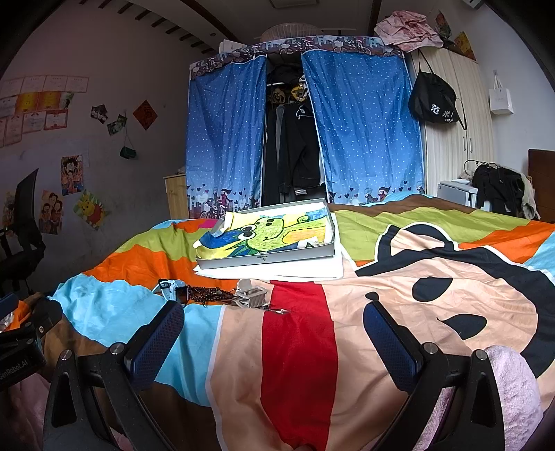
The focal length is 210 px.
depth to the point at x=140, y=313 = 32.9 centimeters
the point at x=450, y=178 camera range = 101.4 centimeters
the point at x=366, y=155 ↔ the point at x=140, y=313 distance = 132.0 centimeters
closest to lens, the point at x=169, y=136 or the point at x=363, y=115 = The point at x=363, y=115
depth to the point at x=366, y=155 = 113.7 centimeters
